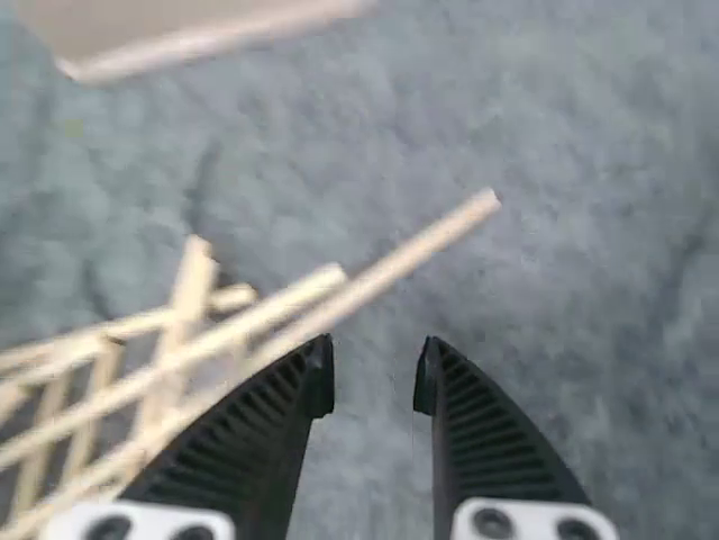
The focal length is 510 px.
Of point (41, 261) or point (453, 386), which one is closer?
point (453, 386)

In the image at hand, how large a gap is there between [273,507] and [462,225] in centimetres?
11.4

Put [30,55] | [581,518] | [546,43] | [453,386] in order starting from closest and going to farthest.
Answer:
[581,518], [453,386], [546,43], [30,55]

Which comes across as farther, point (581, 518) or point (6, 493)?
point (6, 493)

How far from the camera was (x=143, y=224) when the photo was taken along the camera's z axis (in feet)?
0.649

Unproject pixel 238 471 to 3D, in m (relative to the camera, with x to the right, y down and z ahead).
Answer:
(-0.022, 0.034, 0.086)

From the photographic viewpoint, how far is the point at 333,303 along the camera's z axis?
0.173m

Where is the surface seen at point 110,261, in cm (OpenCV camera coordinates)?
(-10.0, -0.4, 19.6)

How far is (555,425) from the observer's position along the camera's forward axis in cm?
15.2

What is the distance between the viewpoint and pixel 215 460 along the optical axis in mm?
88

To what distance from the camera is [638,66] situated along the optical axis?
0.589 ft

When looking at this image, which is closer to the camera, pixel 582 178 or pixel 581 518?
pixel 581 518

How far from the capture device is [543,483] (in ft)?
0.276

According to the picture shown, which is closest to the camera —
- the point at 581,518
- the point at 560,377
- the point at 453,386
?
the point at 581,518

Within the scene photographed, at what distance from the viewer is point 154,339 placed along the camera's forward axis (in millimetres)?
183

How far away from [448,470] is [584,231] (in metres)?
0.109

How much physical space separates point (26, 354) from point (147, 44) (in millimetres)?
132

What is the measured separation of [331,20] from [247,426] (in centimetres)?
17.2

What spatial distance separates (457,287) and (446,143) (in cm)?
5.4

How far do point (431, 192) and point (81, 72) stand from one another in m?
0.159

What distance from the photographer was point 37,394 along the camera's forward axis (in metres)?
0.185

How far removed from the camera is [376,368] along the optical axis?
0.544 ft

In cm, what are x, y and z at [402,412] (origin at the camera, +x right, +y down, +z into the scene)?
(1.0, 4.5, 16.1)
